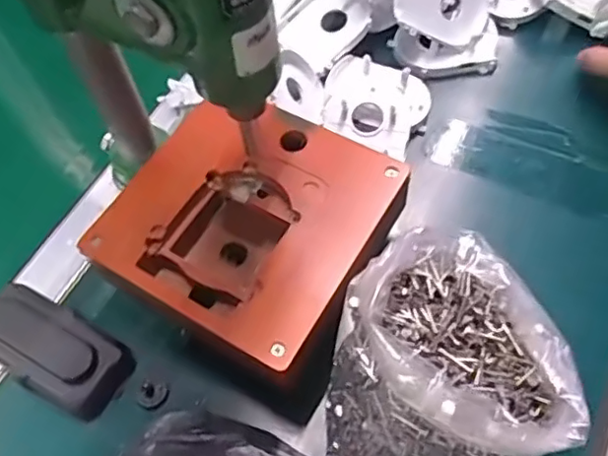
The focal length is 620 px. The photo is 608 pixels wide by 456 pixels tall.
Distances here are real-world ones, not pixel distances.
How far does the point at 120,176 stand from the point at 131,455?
0.186 metres

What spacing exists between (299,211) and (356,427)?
0.128m

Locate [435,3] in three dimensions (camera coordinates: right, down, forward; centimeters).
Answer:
(10.6, -18.1, 49.1)

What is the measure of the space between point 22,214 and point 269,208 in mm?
873

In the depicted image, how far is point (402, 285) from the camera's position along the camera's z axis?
334 millimetres

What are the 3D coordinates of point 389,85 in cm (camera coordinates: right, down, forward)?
(6.8, -11.3, 48.2)

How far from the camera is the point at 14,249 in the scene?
3.728ft

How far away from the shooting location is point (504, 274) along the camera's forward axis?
1.066 ft

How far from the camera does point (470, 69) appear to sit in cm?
50.5

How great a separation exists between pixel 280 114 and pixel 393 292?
0.486 feet

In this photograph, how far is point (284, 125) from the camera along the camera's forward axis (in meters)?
0.403

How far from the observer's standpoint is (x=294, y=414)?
1.257 feet

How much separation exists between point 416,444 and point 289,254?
124mm

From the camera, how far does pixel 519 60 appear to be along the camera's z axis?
0.514m

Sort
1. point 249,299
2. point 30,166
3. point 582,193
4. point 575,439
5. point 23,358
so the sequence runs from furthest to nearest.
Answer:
1. point 30,166
2. point 582,193
3. point 23,358
4. point 249,299
5. point 575,439

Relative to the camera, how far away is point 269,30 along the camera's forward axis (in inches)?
10.45

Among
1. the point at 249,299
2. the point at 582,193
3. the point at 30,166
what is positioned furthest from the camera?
the point at 30,166

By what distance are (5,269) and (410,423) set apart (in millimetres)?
1032

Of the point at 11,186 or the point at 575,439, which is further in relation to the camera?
the point at 11,186

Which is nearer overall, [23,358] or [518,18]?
[23,358]

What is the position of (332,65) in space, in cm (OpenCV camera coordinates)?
(2.3, -13.1, 49.2)

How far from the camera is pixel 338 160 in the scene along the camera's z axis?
1.289 ft
